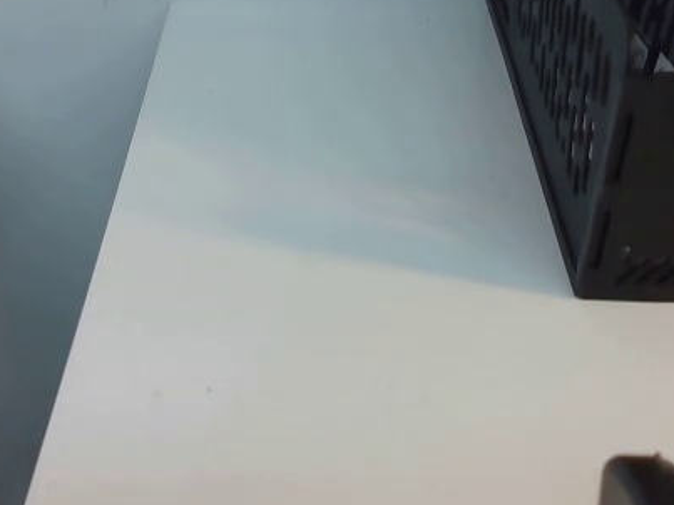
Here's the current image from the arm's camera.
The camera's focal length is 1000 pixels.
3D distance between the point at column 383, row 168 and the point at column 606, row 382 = 14.6 cm
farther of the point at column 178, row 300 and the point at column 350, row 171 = The point at column 350, row 171
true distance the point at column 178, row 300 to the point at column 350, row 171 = 10.9 cm
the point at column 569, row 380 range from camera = 34.3 cm
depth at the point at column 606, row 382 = 34.3 cm
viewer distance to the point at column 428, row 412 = 33.0 cm
